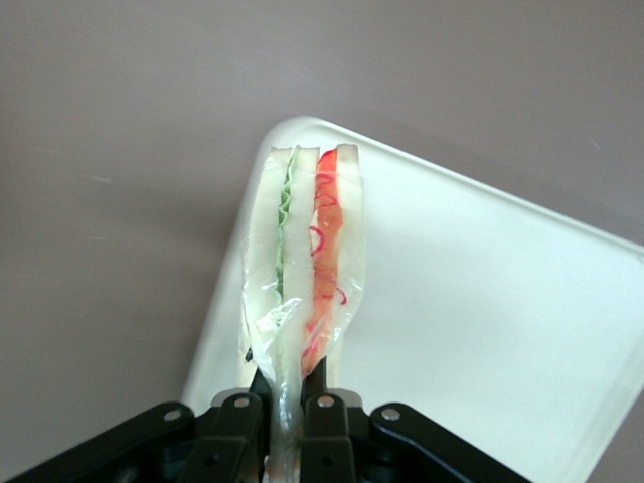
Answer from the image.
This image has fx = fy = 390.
Tell me the distance from the viewpoint to the tray at x=484, y=302.
32.1 centimeters

Need depth of the surface at x=331, y=246 from the camera.
14.8 centimeters

How far does the surface at x=572, y=30 lie from the point of view of this shot?
27.6 centimeters

Please tell me the depth of the sandwich at x=306, y=253 as seen from the camera.
14.4 centimeters

